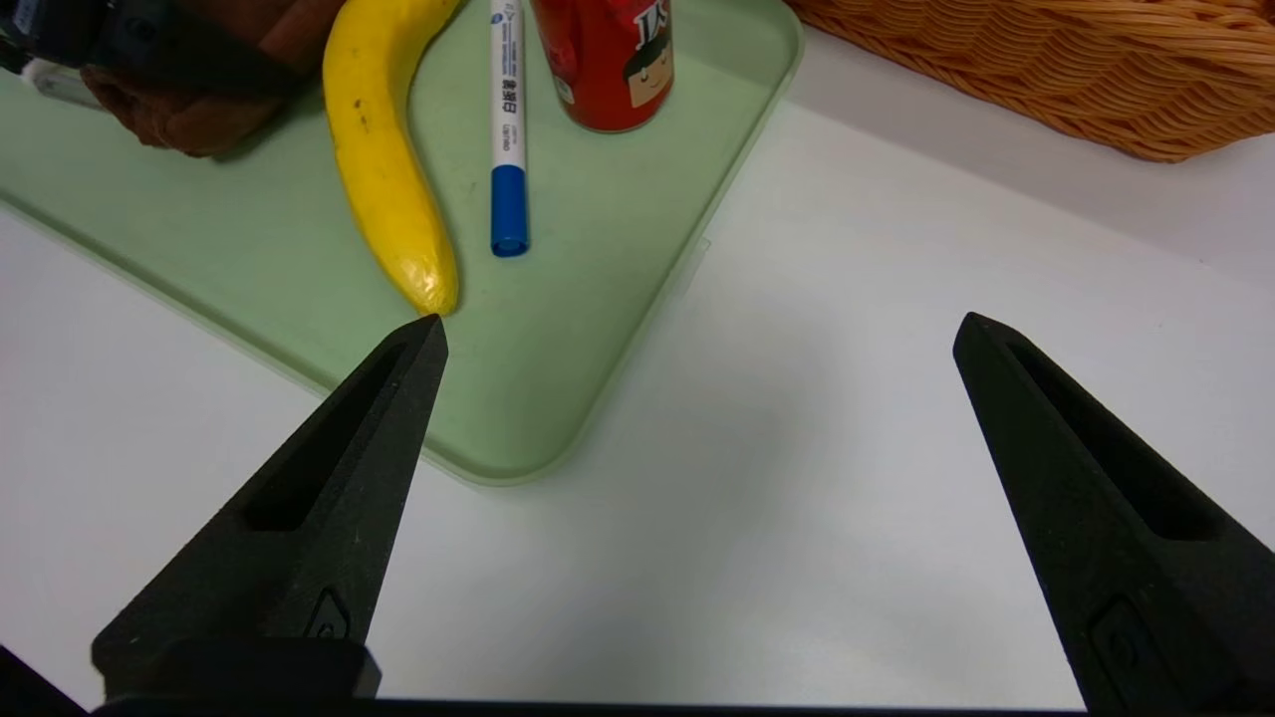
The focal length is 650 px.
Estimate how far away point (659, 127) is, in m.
0.306
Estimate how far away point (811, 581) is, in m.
0.241
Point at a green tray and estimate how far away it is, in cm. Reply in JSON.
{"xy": [227, 232], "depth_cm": 30.0}
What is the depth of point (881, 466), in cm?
25.3
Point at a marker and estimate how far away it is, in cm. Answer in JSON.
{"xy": [511, 242], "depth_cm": 27.9}
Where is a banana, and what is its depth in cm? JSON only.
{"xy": [379, 190], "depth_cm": 26.3}
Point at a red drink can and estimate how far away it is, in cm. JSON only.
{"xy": [604, 36], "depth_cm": 24.8}
